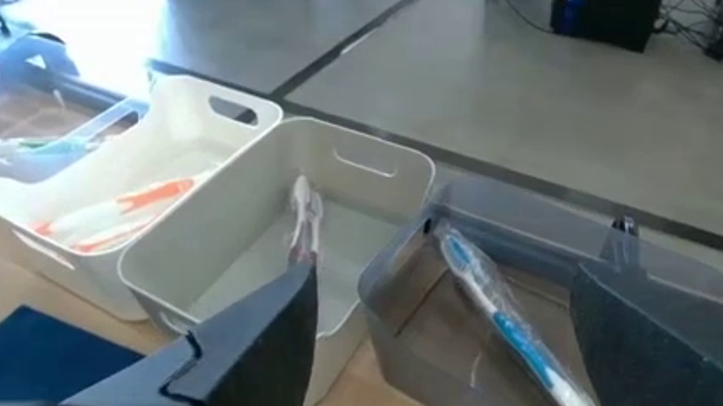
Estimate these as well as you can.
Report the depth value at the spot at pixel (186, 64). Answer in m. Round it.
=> Roughly 2.44 m.
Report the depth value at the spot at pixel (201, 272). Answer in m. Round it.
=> Roughly 0.41 m.
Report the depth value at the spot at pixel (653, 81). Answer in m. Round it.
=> Roughly 2.26 m.
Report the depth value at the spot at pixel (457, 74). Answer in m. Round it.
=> Roughly 2.33 m.
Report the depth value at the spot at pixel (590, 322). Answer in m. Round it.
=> Roughly 0.09 m.
